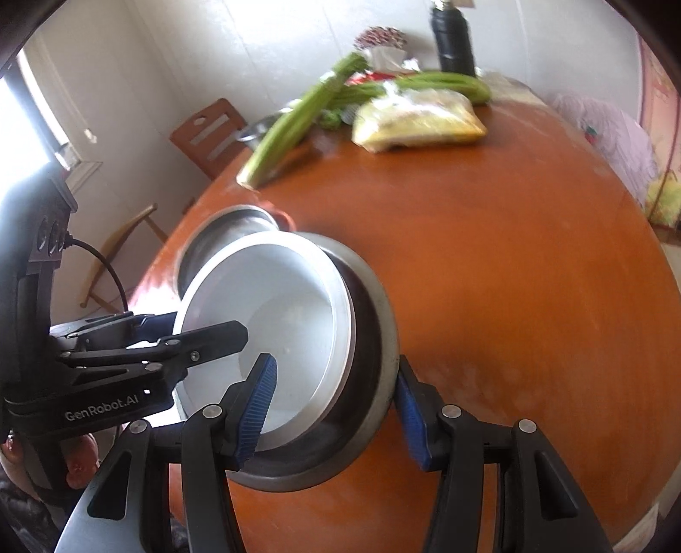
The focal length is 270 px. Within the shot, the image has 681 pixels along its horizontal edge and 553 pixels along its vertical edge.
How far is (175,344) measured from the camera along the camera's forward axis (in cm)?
10.4

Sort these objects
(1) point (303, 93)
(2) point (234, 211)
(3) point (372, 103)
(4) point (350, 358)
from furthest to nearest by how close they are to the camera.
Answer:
(1) point (303, 93) → (3) point (372, 103) → (2) point (234, 211) → (4) point (350, 358)

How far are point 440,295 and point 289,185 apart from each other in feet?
1.001

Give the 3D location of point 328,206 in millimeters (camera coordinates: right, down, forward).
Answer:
(-15, -91, 339)

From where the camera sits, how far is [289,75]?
0.924 m

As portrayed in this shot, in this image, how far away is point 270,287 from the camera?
16.0 centimetres

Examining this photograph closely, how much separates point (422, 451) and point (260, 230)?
0.892 feet

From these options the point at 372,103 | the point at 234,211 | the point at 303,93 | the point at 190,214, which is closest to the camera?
the point at 234,211

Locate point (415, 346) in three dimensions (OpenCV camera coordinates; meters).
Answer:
(0.059, 0.055, 0.197)

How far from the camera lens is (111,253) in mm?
742

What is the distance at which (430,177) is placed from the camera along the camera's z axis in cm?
32.3

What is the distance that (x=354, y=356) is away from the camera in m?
0.105

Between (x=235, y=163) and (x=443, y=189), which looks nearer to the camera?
(x=443, y=189)

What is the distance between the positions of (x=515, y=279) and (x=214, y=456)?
248 mm

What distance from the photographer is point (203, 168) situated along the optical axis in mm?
960

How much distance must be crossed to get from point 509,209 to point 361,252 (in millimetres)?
183

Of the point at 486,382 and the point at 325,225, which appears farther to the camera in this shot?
the point at 325,225

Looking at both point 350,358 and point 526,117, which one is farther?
point 526,117

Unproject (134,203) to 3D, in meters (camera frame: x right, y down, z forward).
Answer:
(-0.897, -0.339, 0.876)

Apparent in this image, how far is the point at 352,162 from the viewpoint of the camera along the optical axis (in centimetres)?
39.9

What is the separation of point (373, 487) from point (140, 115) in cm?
147.9

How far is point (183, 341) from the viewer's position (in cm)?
11.3

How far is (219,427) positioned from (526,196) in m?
0.359
